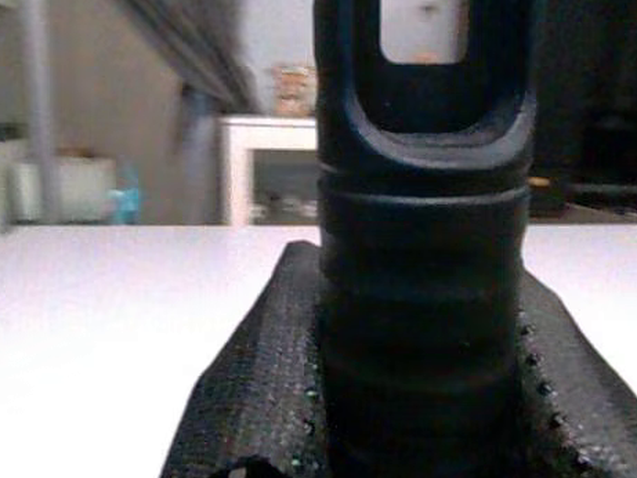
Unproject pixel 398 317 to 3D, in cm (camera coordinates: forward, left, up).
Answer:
(6.1, -0.9, -0.8)

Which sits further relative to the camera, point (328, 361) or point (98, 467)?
point (98, 467)

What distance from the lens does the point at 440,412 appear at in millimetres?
63

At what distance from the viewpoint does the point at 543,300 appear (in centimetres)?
7.5

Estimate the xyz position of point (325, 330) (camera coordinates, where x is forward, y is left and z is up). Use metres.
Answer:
(0.067, -0.001, -0.011)

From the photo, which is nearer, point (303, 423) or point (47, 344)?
point (303, 423)

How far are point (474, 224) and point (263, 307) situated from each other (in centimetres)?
3.0

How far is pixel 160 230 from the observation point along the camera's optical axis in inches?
37.62

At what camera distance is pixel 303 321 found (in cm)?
7.0

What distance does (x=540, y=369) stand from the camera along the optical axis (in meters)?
0.063

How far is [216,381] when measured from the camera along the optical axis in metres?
0.063

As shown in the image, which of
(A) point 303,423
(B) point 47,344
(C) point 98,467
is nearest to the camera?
(A) point 303,423

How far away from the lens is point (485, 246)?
5.9cm

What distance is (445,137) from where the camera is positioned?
0.212 ft

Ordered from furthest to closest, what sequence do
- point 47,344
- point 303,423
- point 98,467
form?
point 47,344 → point 98,467 → point 303,423

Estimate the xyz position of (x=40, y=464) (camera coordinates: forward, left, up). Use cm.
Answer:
(40.0, 18.8, -15.3)

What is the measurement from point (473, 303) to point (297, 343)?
0.069 ft

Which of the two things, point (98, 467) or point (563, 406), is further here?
point (98, 467)

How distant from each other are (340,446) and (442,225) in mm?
31

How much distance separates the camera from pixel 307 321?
0.070m

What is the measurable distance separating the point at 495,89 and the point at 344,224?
2.5 cm

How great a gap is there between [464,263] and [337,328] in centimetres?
1.7
